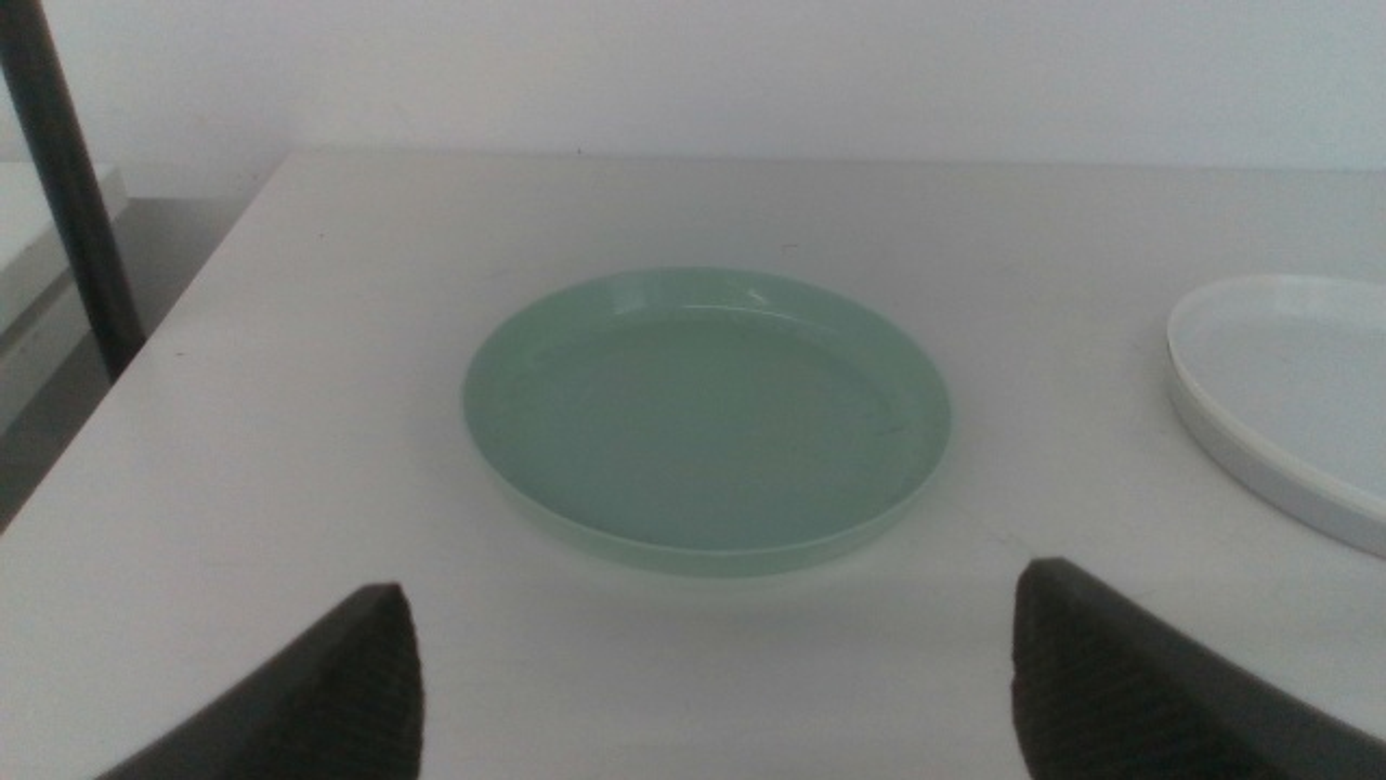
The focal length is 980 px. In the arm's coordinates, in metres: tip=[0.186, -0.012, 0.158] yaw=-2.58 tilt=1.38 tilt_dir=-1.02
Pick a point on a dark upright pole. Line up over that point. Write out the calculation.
Dark upright pole: at (63, 176)
Spot straight below the gripper: below the image
Gap right in the image ≈ -0.231 m
Gap up in the image ≈ 0.268 m
Image right, in the arm's axes = (cos(yaw), sin(yaw)) = (cos(-2.58), sin(-2.58)) = (-0.846, -0.533)
Image up, in the arm's axes = (-sin(yaw), cos(yaw)) = (0.533, -0.846)
Move = gap right × image right + gap up × image up = -0.231 × (-0.846, -0.533) + 0.268 × (0.533, -0.846) = (0.338, -0.104) m
Target = tip + move = (0.186, -0.012) + (0.338, -0.104) = (0.524, -0.116) m
Length of the move = √(0.338² + (-0.104)²) = 0.354 m
Lined up before the move (within 0.02 m)? 0.354 ≥ 0.02, so no
